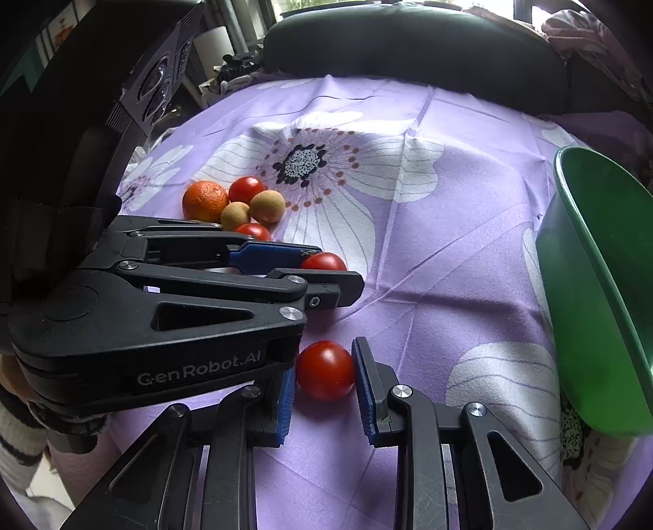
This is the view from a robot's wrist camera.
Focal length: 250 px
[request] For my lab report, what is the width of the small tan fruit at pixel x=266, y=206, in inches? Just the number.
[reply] 1.1
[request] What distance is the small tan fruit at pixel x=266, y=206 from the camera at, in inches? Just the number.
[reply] 7.0
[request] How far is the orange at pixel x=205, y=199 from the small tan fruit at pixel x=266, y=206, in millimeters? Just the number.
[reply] 52
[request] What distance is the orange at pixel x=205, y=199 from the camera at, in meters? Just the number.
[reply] 0.176
